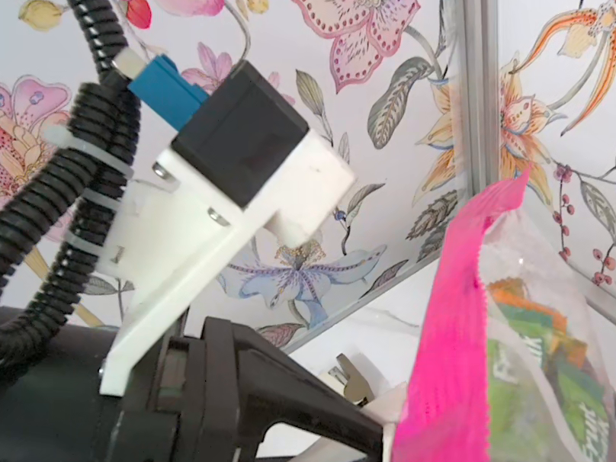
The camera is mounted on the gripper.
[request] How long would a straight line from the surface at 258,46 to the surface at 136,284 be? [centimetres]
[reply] 36.4cm
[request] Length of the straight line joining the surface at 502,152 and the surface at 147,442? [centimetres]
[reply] 58.9cm
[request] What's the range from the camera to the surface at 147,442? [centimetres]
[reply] 13.2cm
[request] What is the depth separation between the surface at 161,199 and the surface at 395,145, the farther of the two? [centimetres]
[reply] 44.1cm
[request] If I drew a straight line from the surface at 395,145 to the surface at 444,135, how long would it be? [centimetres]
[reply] 7.1cm
